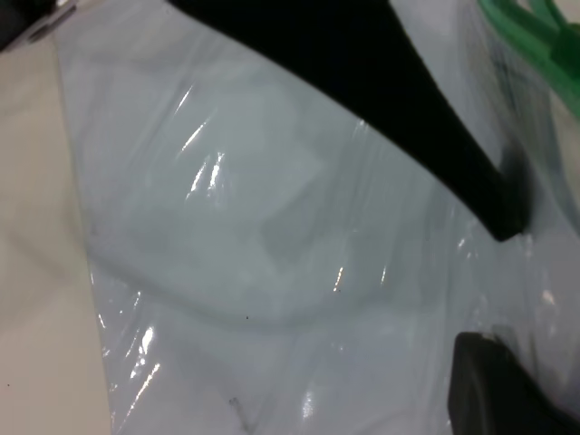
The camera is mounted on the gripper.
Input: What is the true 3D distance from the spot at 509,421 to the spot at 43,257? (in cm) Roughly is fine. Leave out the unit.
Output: 21
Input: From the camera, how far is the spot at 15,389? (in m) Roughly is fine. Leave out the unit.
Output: 0.22
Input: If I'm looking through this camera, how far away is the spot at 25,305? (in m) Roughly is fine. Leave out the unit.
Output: 0.23
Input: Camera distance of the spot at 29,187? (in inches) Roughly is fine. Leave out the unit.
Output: 10
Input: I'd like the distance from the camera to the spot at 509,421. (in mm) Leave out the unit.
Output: 90
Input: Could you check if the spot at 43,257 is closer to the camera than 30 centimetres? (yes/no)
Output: yes
